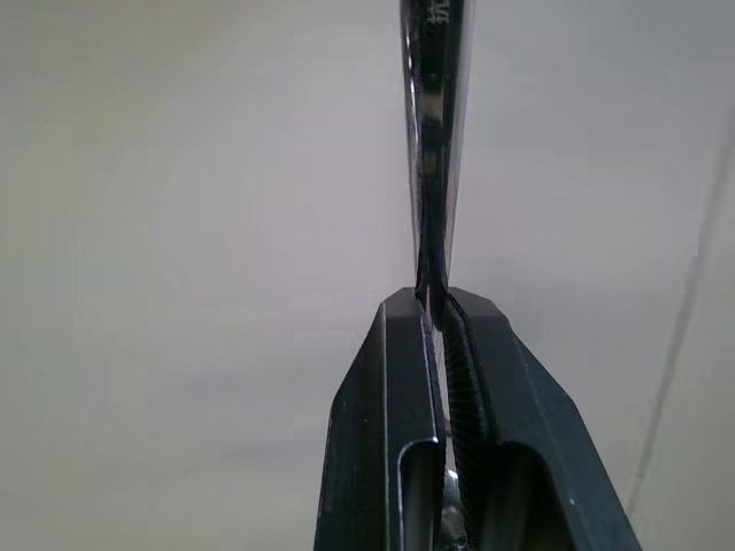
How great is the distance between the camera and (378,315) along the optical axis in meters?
0.082

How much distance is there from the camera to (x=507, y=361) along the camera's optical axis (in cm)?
6.9

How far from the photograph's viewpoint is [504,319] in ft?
0.252

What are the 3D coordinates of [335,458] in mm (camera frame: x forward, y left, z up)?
(60, 3, -24)

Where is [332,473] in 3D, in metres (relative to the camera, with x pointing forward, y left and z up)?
(0.058, 0.004, -0.026)

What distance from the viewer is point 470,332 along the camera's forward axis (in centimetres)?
7.4

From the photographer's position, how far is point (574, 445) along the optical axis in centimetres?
6.0

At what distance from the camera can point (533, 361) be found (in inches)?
2.75

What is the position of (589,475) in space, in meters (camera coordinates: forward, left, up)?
(0.058, -0.029, -0.026)

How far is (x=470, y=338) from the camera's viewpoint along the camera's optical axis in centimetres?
7.3

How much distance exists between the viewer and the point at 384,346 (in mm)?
73

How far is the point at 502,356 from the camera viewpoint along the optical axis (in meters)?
0.069
